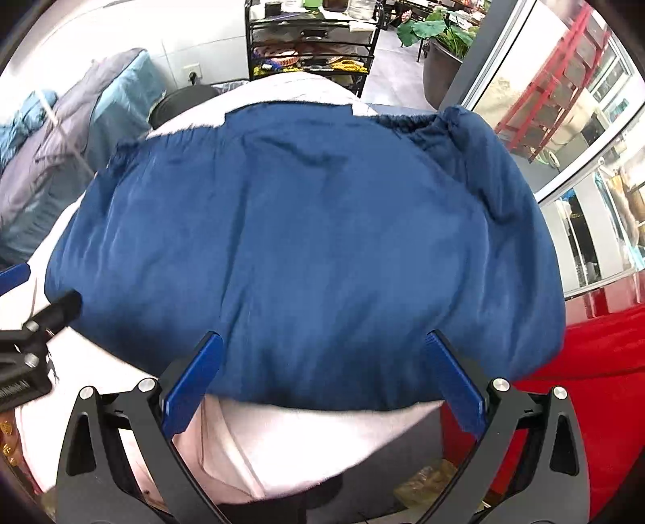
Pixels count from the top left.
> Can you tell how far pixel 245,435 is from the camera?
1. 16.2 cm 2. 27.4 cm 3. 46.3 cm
2. 27.4 cm
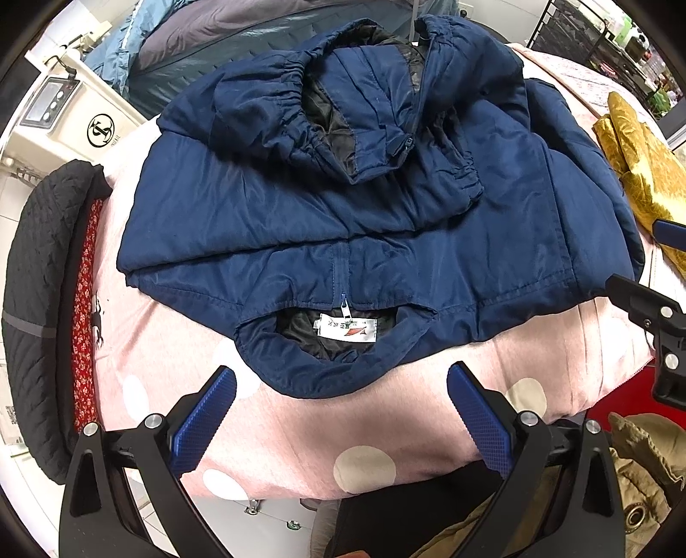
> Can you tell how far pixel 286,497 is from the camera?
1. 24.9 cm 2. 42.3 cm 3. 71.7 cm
1. 24.9 cm
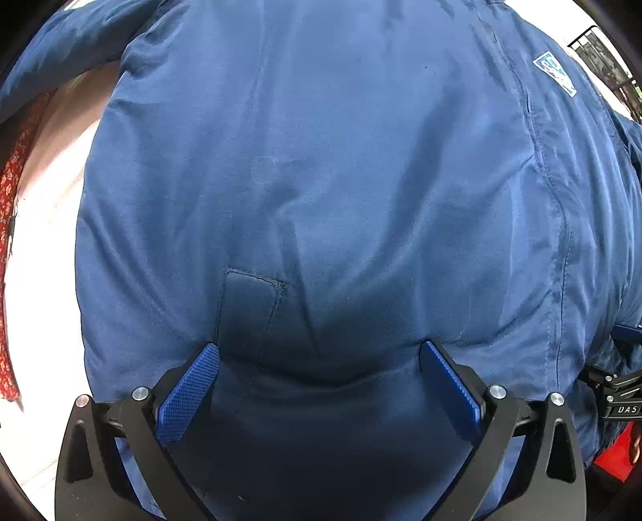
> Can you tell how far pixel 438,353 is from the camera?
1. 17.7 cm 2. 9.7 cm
2. 9.7 cm
